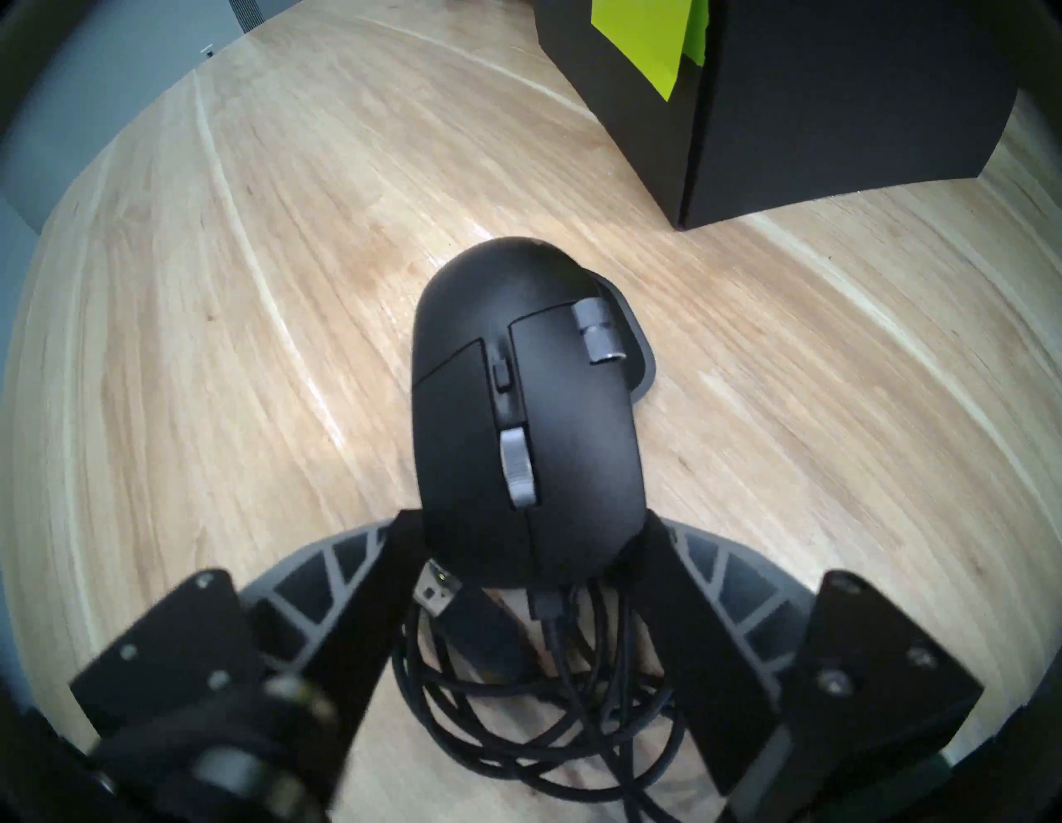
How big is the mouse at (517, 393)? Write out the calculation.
True size ≈ 9.4 cm
Edge pixels: (497, 238), (544, 588)
Size in the image = sqrt((544 - 497)^2 + (588 - 238)^2) = 353 px
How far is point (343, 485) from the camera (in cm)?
14.3
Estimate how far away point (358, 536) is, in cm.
8.9
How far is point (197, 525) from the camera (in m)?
0.14
